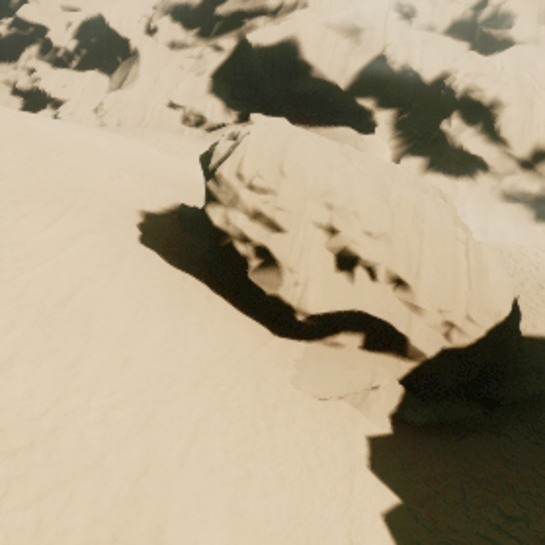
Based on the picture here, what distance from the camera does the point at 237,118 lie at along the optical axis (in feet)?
168

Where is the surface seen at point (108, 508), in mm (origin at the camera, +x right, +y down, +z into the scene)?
(-2519, 3659, 9016)

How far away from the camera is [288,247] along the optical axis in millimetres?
17032

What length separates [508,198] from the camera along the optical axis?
34561 mm

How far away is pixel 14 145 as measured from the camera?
24.0 metres

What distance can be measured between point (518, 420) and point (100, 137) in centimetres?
2695

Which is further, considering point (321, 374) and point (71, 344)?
point (321, 374)

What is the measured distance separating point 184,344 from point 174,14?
49.1m

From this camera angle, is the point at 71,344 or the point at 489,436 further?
the point at 489,436

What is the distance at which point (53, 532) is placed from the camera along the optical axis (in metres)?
8.21

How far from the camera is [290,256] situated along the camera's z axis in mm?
16906

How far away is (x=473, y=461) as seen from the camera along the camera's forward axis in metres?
15.1

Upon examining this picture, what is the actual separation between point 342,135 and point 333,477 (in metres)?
33.5

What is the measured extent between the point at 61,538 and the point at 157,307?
25.8 ft

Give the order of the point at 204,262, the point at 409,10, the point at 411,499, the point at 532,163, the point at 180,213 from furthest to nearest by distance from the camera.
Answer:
the point at 409,10, the point at 532,163, the point at 180,213, the point at 204,262, the point at 411,499

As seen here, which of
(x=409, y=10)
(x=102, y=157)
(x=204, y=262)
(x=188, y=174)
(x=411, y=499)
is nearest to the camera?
(x=411, y=499)

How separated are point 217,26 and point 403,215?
1671 inches

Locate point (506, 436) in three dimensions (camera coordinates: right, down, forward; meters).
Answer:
(5.72, 4.24, 16.85)

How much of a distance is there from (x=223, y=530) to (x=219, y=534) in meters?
0.13

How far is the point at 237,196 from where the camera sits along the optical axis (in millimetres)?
17705

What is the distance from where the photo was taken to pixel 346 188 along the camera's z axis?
57.3 ft

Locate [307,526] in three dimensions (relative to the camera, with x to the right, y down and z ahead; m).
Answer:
(0.60, 4.43, 10.71)

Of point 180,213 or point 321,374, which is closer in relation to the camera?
point 321,374
